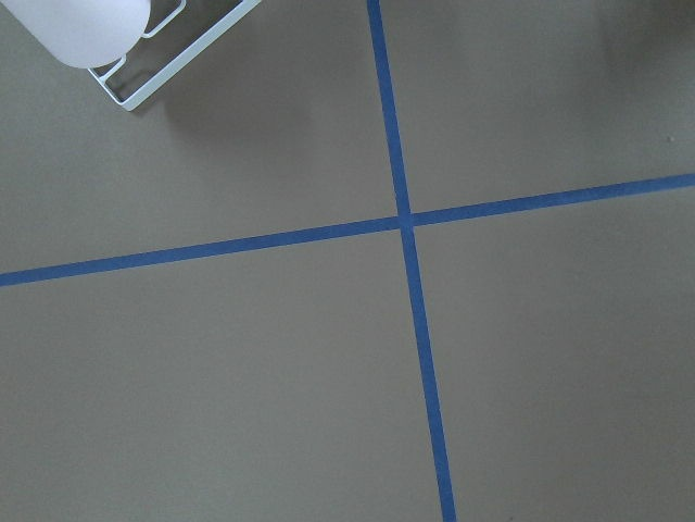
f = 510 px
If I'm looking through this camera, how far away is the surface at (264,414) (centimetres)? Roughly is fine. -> ~38cm
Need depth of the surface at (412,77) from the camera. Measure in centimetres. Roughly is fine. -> ~39cm
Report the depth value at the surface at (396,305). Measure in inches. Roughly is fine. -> ~15in
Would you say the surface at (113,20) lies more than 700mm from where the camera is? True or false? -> false
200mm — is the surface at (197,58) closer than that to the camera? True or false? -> false
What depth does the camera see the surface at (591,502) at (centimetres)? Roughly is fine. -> ~37cm
